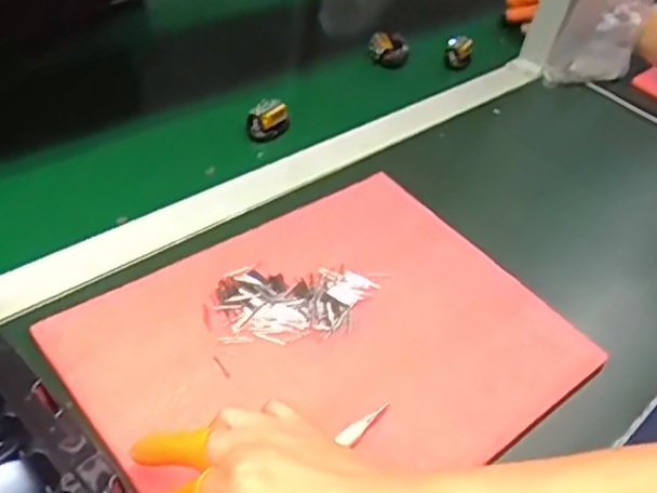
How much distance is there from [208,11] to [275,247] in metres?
0.679

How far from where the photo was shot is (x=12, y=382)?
0.403 meters

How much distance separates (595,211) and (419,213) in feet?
1.743

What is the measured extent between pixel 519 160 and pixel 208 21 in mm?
549

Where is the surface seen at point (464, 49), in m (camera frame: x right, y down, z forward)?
(0.173, -0.252, 0.870)

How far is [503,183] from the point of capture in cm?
110.5

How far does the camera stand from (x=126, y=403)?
1.459ft

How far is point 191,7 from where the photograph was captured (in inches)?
43.07

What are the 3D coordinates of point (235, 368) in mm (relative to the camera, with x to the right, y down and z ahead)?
(-65, 84, 472)

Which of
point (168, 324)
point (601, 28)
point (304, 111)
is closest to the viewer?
point (168, 324)

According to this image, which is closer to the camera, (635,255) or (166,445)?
(166,445)

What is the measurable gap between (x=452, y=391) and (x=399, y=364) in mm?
43

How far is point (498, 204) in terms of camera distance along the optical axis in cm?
114.4

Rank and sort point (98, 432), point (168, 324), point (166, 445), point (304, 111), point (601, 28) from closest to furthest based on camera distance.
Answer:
point (166, 445)
point (98, 432)
point (168, 324)
point (601, 28)
point (304, 111)

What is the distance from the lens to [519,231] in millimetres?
1156

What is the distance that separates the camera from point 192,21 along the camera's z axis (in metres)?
1.122

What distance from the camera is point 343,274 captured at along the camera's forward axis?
0.557 metres

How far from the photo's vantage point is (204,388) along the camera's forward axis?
459mm

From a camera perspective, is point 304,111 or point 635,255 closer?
point 635,255

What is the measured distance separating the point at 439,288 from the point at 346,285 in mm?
78

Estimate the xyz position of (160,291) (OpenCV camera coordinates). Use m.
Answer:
(-0.126, 0.034, 0.509)

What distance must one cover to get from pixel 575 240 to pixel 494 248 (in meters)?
0.149

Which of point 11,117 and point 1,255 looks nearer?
point 11,117
